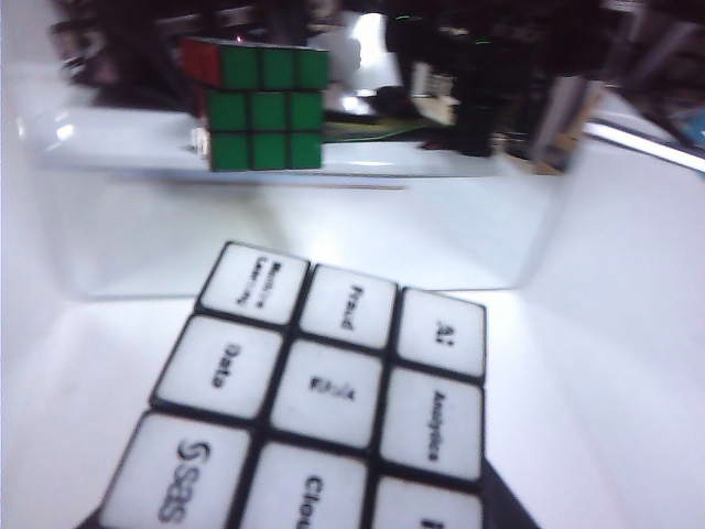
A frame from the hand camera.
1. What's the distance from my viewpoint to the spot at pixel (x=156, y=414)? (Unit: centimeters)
About 7.3 cm
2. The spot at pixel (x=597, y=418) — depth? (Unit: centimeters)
About 20.4 cm
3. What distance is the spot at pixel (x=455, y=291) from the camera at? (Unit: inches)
About 9.5 in
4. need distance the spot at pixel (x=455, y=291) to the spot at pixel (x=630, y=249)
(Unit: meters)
About 0.130 m
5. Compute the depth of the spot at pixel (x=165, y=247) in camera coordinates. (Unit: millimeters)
About 220 mm
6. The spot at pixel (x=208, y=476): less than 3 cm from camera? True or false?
False
